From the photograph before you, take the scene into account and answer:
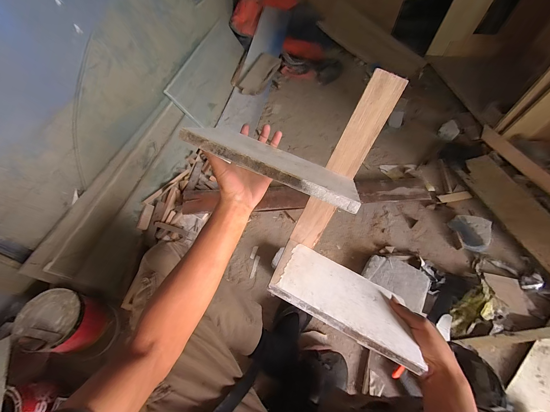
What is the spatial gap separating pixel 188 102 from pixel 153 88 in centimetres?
19.8

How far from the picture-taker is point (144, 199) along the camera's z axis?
36.34 inches

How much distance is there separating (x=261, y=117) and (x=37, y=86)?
930mm

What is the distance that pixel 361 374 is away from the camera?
2.286 feet

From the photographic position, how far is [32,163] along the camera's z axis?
65.8 centimetres

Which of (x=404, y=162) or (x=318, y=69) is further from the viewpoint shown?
(x=318, y=69)

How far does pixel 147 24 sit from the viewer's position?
3.291 feet

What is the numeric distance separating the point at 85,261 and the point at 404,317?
35.56 inches

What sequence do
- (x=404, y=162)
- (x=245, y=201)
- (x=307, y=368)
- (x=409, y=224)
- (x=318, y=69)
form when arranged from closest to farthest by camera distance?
(x=245, y=201), (x=307, y=368), (x=409, y=224), (x=404, y=162), (x=318, y=69)

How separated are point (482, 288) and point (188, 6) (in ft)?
6.03

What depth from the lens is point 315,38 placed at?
6.198ft

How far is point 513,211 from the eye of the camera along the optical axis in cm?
100.2

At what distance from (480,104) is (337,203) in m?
1.65

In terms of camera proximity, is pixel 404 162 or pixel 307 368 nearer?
pixel 307 368

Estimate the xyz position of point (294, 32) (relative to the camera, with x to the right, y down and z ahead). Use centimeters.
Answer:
(15.6, -137.2, 185.6)

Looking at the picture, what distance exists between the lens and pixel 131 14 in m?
0.92

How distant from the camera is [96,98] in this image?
80.6 cm

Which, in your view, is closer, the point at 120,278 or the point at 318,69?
the point at 120,278

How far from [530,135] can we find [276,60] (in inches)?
59.50

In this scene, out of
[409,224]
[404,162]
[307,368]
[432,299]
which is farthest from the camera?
[404,162]

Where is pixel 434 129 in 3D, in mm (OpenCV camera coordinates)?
(908, -436, 1338)

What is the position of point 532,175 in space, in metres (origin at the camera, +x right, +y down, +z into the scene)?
(1.204, -0.145, 1.097)

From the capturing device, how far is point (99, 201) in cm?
81.5
